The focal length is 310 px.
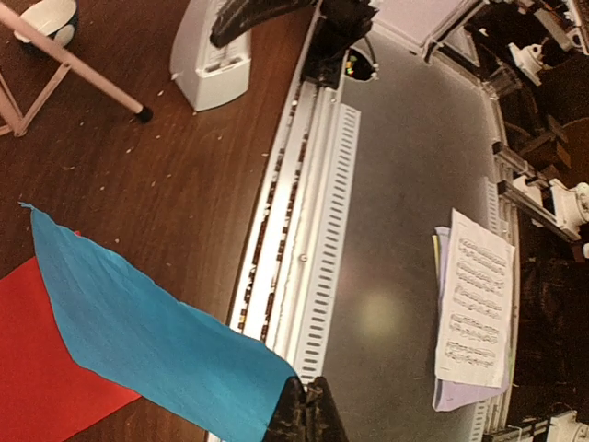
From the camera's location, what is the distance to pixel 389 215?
1.547 ft

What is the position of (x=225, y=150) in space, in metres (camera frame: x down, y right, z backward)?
(-0.110, -0.107, -0.407)

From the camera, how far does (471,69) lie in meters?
0.735

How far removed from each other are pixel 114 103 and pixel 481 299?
2.259 ft

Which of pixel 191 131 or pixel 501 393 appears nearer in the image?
pixel 191 131

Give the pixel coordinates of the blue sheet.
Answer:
[138, 322]

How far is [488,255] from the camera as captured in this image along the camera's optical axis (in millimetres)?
530

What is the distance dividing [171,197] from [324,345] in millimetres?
272

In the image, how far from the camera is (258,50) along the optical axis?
474 millimetres

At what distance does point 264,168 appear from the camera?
1.391ft

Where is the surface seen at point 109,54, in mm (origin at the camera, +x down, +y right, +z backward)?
(-282, -309, -376)

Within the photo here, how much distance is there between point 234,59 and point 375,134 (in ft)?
0.869

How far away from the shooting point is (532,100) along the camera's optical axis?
4.817ft

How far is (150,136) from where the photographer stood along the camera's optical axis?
0.373m

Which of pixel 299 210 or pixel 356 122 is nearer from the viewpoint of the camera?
pixel 299 210

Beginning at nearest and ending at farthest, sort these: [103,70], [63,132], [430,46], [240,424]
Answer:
[240,424] < [63,132] < [103,70] < [430,46]

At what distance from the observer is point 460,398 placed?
1.405ft

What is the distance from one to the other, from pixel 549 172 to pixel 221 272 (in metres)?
2.531
